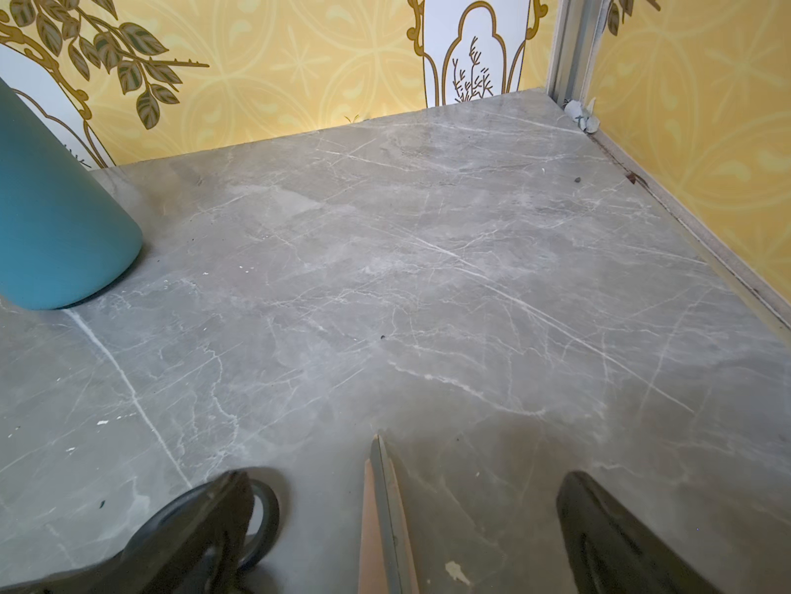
How far laterally do the gripper fingers have to travel to be aligned with the blue vase located at (10,205)? Report lengths in meters. Round it.

left: 0.25

How far should I advance the hand so its fingertips are level with the blue vase located at (10,205)? Report lengths in meters. Round it. Leave out the unit.

0.15

Homework: in the wrist camera image, how far above or below the gripper axis is the blue vase located at (10,205)? Report lengths in meters. Round it.

up: 0.04

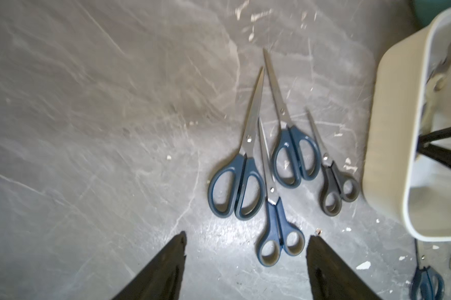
How far laterally do the gripper fingers have to travel to be aligned with the slim dark-blue-handled steel scissors located at (291,135)? Report lengths in meters. Round it.

right: 0.06

How far should I advance the hand so its fingertips are level with the slim dark-blue-handled steel scissors located at (291,135)? Report lengths in meters. Round it. Leave out the unit.

0.13

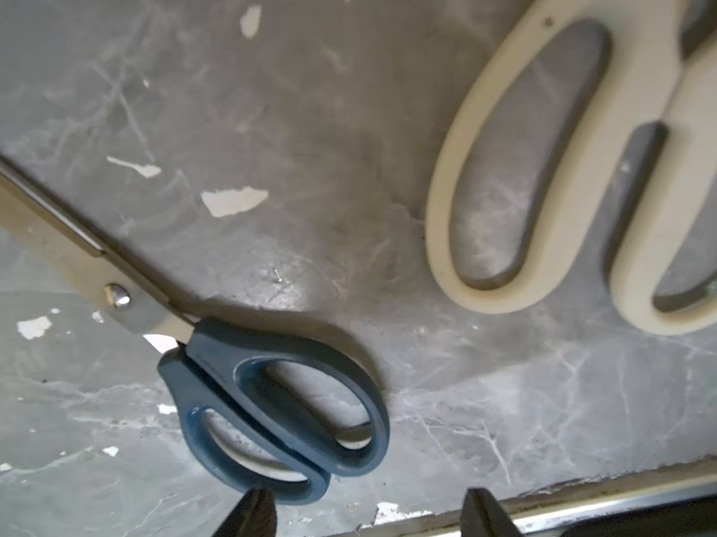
How far laterally do the gripper fingers have to travel to be aligned with the slim dark-blue-handled steel scissors located at (218,357)? Report lengths in meters. Round it.

left: 0.04

How far should I advance the hand so its fingertips are level with the slim dark-blue-handled steel scissors located at (218,357)? Report lengths in meters. Round it. Leave out the unit.

0.03

